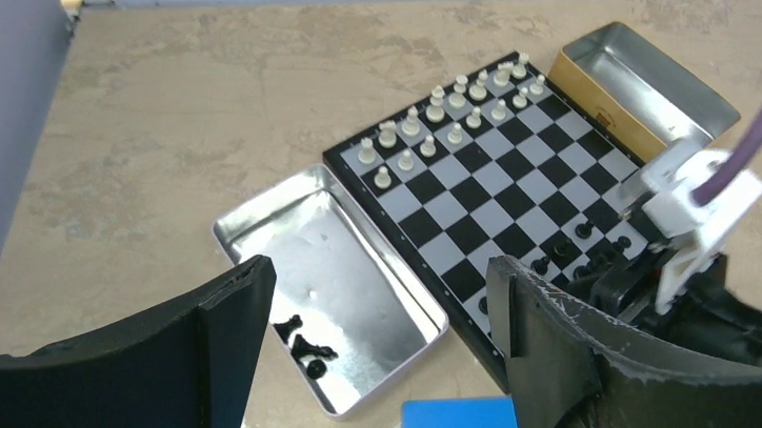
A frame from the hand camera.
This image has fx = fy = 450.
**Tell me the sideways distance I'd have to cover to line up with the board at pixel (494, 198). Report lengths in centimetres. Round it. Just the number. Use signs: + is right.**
+9

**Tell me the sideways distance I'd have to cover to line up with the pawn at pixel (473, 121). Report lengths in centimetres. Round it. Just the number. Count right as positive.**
+8

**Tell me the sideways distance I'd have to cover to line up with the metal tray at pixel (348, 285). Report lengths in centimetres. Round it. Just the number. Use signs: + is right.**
-5

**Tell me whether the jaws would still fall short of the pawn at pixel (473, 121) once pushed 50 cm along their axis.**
No

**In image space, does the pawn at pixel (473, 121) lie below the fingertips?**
No

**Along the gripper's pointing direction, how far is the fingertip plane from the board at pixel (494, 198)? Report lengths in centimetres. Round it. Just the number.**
22

